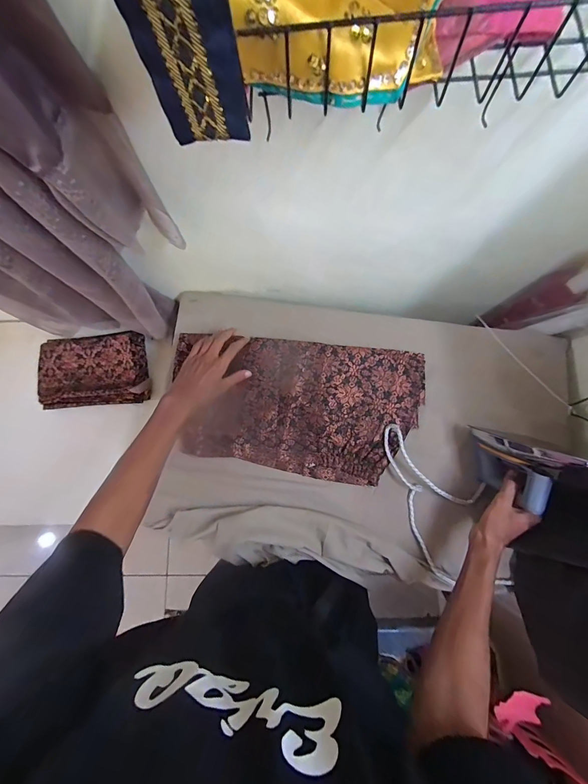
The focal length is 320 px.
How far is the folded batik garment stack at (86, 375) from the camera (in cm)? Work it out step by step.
Opposite edges: (37, 374), (148, 366)
Physical size: about 26.6 cm
Size in the image = sqrt((148 - 37)^2 + (374 - 366)^2) = 111 px
Distance = focal length * physical size / size in the image = 320 * 26.6 / 111 = 76.7 cm
